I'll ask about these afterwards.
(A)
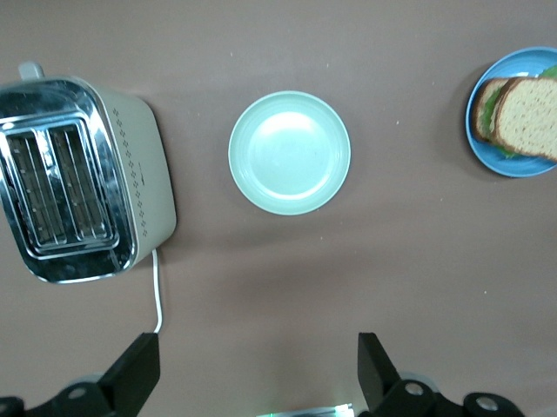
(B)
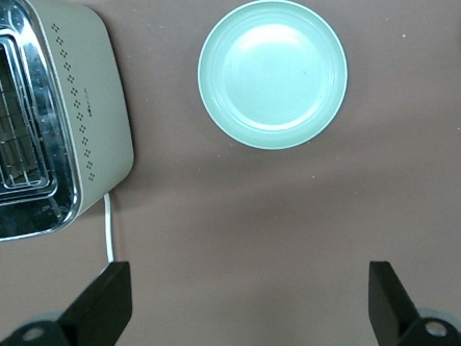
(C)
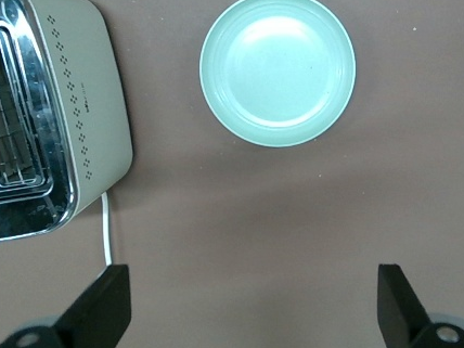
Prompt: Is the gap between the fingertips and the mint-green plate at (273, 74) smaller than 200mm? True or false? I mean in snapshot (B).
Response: false

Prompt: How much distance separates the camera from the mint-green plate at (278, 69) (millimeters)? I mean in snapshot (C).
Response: 556mm

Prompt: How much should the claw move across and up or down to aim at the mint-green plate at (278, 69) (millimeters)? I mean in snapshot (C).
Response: 4mm to the right and 86mm up

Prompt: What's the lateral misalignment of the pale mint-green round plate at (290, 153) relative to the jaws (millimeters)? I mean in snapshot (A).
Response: 25mm to the right

